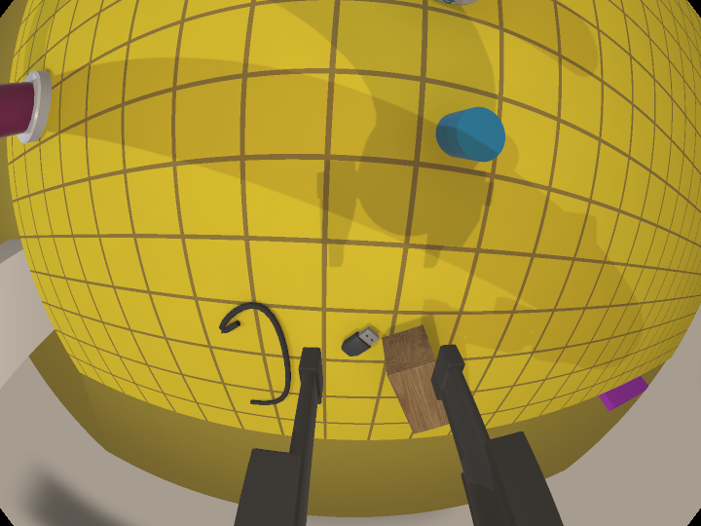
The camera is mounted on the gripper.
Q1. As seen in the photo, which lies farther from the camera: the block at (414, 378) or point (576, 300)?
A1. point (576, 300)

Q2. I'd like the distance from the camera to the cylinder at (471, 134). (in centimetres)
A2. 12.5 centimetres

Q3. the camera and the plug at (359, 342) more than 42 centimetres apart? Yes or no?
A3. no

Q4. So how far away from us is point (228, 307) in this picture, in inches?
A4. 8.6 inches

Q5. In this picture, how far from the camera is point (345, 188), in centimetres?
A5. 17.6 centimetres

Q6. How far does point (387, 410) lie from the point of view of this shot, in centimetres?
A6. 28.1 centimetres

